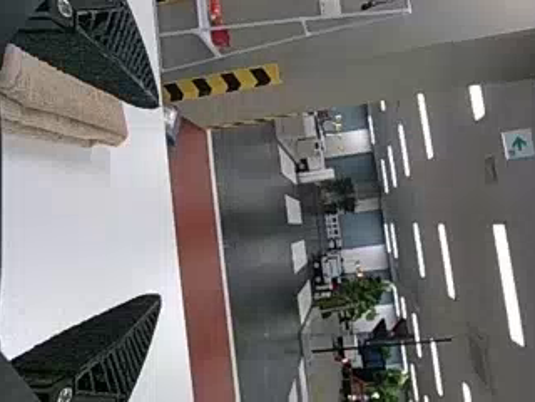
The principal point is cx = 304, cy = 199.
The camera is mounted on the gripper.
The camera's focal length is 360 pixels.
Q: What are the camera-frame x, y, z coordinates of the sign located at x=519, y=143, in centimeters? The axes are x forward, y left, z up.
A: (287.8, -171.1, 44.8)
